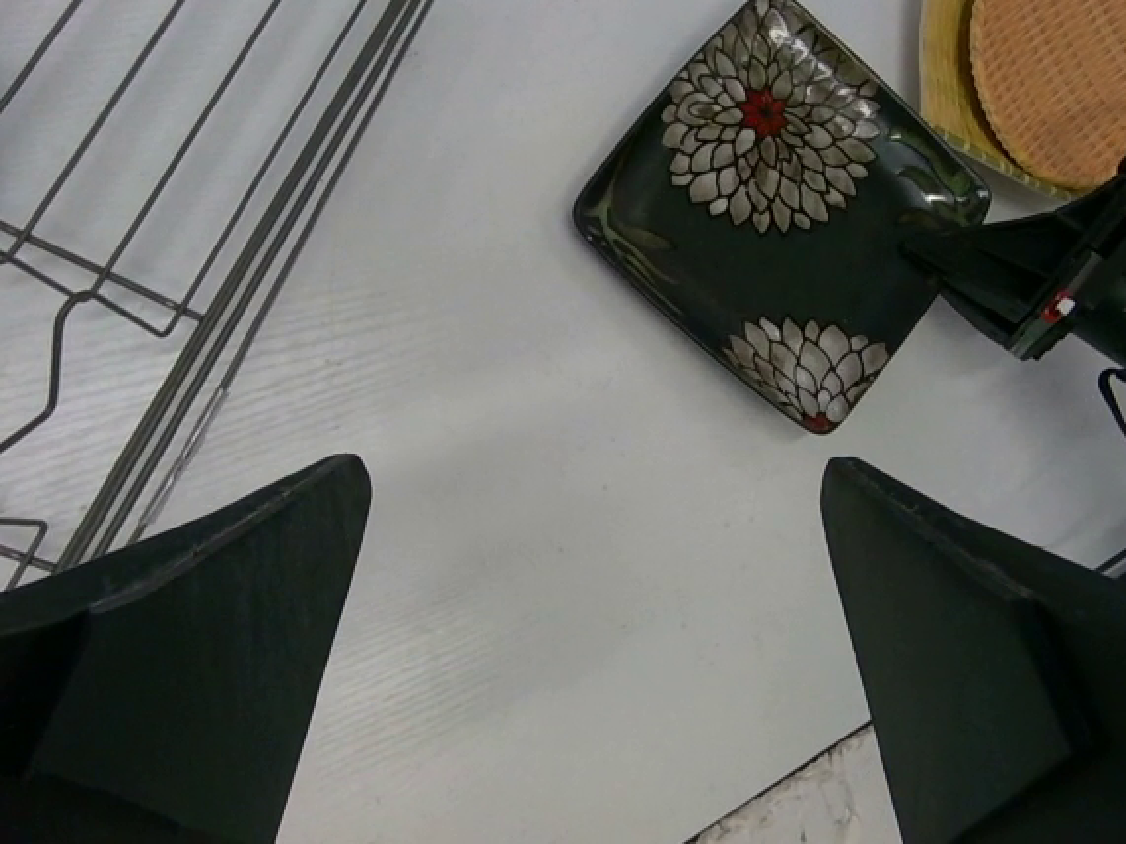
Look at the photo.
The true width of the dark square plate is 190 millimetres.
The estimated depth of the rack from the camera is 340 millimetres.
